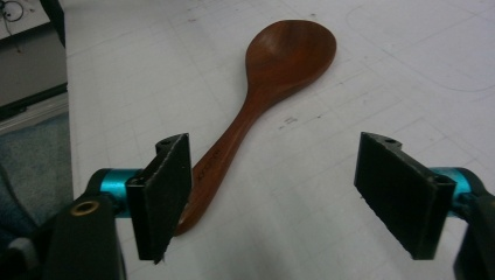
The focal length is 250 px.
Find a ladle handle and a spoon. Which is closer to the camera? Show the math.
Ladle handle: at (210, 168), depth: about 16.0 cm
Spoon: at (293, 48), depth: about 23.0 cm
Compare the depths: 16.0 < 23.0
Closer to the camera: ladle handle
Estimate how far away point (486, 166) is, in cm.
15.2
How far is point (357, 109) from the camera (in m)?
0.190
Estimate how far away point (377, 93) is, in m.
0.195
